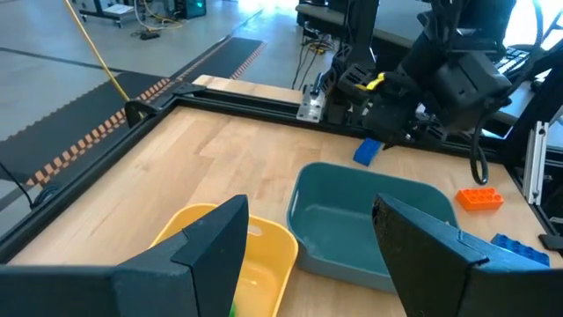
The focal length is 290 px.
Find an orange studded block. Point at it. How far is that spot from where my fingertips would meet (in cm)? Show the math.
Where the fingertips would meet: at (310, 210), depth ≈ 11.0 cm
Orange studded block: at (478, 198), depth ≈ 47.5 cm
Forward = object depth − fingertip depth = 47.5 − 11.0 = 36.5 cm
Right of the fingertips ≈ 31.7 cm
Down from the fingertips ≈ 4.4 cm
Straight-line distance = √(forward² + right² + down²) = √(36.5² + 31.7² + 4.4²) = 48.5 cm
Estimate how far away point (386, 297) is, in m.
0.35
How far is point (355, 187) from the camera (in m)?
0.42
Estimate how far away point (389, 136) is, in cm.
38.7
